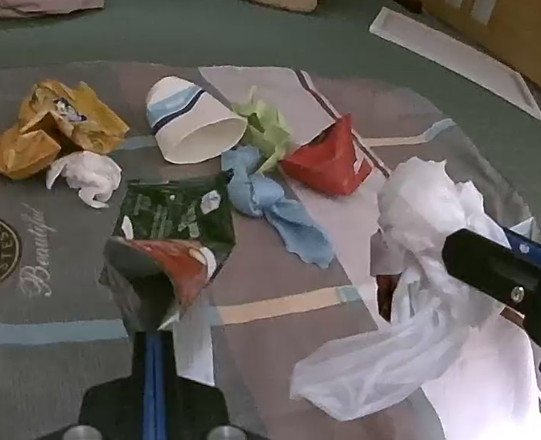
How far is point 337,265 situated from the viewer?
15.57 inches

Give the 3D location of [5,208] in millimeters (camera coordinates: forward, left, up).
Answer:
(324, 203, 10)

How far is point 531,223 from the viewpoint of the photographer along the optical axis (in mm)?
562

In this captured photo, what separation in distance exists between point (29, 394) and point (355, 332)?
231 millimetres

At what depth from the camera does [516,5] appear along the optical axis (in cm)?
131.3

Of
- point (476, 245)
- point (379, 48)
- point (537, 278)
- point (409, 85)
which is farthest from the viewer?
point (379, 48)

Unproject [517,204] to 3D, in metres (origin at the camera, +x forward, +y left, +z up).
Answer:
(0.581, -0.340, 0.022)

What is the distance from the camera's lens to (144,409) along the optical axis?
3.61 inches

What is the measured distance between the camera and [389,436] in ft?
0.925

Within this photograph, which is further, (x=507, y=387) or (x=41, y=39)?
(x=41, y=39)

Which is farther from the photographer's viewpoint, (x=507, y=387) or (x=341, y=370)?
(x=507, y=387)

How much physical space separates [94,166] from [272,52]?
0.492 metres

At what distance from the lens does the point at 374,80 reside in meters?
0.738

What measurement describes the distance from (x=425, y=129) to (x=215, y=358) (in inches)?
20.02

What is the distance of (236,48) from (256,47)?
43 millimetres

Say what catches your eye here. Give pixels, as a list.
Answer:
- green snack wrapper [169,240]

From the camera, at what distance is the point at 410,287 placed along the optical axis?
18.3cm

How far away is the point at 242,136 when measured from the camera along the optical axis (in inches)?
18.81
